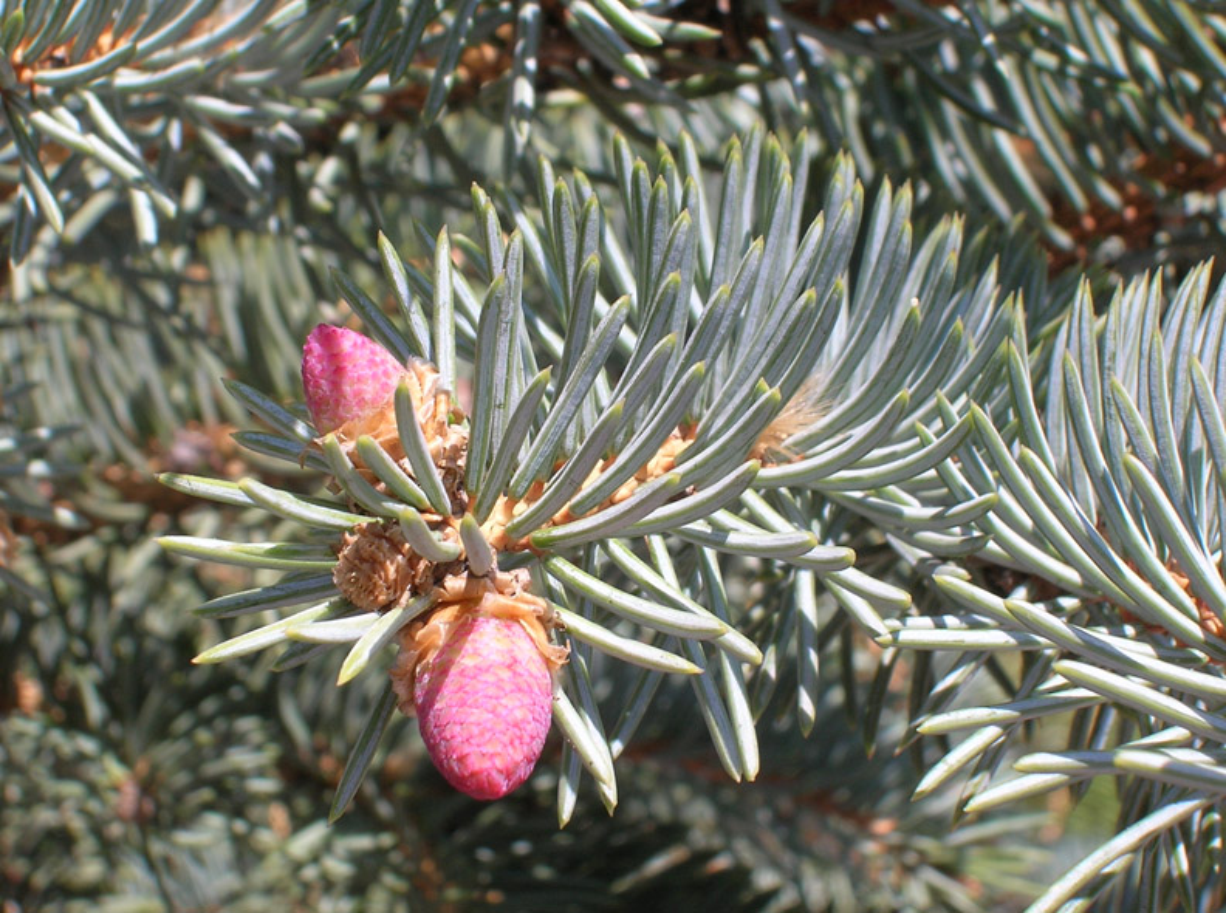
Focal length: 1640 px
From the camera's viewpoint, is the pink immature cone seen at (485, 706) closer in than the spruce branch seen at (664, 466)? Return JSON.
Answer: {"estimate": true}
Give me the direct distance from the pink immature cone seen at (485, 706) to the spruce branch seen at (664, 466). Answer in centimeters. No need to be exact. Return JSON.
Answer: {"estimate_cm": 4}
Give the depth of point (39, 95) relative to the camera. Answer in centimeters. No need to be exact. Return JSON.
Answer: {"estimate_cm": 20}
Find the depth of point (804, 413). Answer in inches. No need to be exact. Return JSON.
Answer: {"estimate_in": 7}
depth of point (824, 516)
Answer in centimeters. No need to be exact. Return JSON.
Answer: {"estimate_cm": 20}
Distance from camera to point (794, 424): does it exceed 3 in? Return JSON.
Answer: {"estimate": true}
